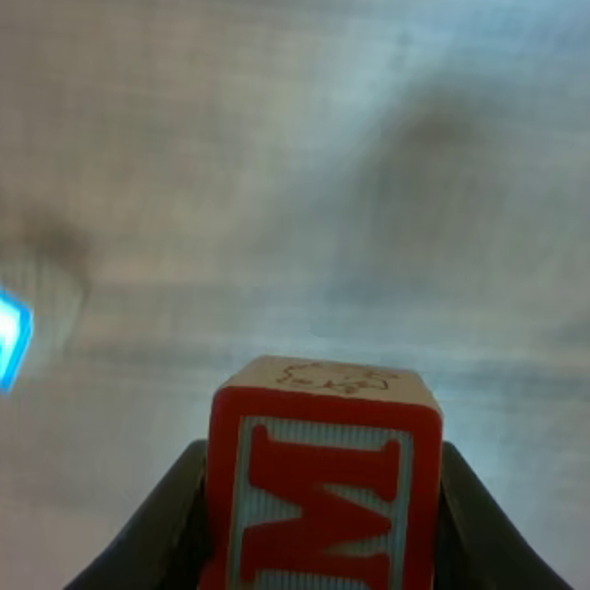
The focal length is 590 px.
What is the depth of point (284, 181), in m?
0.187
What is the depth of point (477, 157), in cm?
17.3
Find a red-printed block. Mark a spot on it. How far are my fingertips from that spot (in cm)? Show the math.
Where the fingertips would meet: at (316, 478), depth ≈ 9.5 cm
Red-printed block: at (325, 439), depth ≈ 7.5 cm
Forward = object depth - fingertip depth = 7.5 - 9.5 = -2.0 cm
Right of the fingertips ≈ 0.1 cm
Down from the fingertips ≈ -1.2 cm
Total distance = √(forward² + right² + down²) = √((-2.0)² + 0.1² + (-1.2)²) = 2.3 cm
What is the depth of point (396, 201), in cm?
18.1
